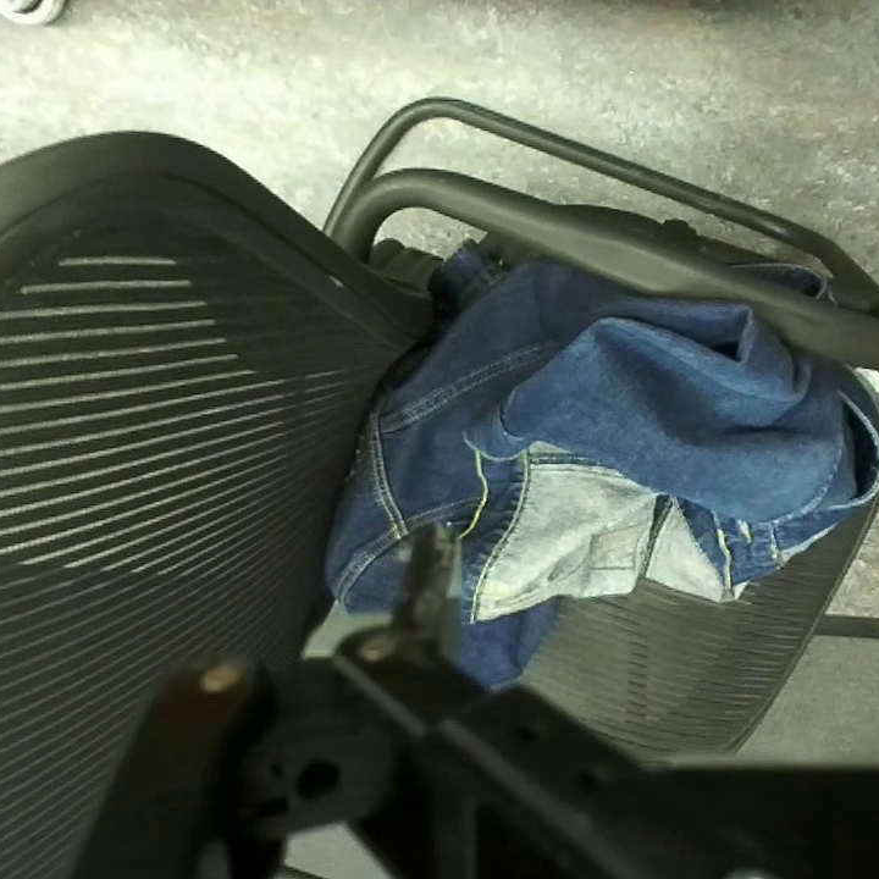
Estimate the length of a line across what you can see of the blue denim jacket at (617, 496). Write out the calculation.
Actual size: about 31.2 cm
Opposite edges: (396, 387), (770, 572)
Size in pixels = sqrt((770 - 396)^2 + (572 - 387)^2) = 417 px
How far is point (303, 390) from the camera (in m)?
0.529
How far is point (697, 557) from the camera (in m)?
0.756
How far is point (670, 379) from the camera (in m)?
0.522
